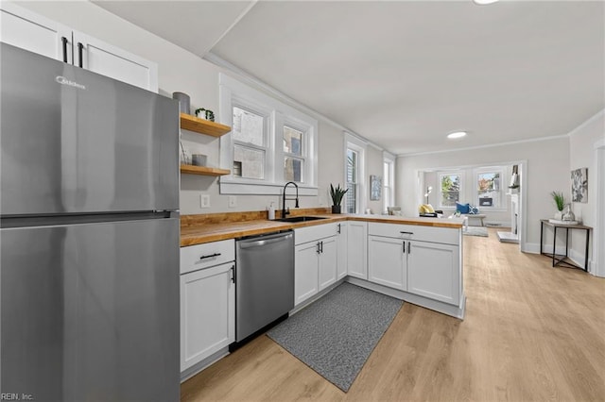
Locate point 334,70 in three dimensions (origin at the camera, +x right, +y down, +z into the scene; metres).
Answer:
(0.32, -1.34, 2.34)

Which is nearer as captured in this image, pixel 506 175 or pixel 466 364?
pixel 466 364

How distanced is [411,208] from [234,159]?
237 inches

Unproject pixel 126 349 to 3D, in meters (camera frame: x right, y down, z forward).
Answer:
(-0.75, 0.63, 0.97)

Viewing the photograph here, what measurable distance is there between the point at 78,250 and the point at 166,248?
304 millimetres

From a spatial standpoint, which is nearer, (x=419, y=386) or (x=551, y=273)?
(x=419, y=386)

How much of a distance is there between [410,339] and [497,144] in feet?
18.9

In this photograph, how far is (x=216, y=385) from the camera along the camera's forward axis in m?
1.41

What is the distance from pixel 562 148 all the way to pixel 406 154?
3.16 meters

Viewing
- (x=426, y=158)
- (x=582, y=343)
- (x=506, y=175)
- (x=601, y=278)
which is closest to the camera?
(x=582, y=343)

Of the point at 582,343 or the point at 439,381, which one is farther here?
the point at 582,343

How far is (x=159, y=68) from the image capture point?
1.79m

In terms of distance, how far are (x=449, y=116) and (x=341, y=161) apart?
6.00 feet

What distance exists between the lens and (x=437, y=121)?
3920 mm

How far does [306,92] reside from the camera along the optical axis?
2.83m

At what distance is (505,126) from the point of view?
4180 mm

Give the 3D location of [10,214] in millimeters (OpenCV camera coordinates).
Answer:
(-943, 44, 740)

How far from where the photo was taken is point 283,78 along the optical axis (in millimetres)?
2500

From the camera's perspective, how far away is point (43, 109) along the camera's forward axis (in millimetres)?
787

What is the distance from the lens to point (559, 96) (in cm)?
289

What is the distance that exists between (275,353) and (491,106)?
13.3 feet

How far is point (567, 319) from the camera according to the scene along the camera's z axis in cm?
214

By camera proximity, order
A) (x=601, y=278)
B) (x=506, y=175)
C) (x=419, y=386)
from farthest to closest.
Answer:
(x=506, y=175) > (x=601, y=278) > (x=419, y=386)
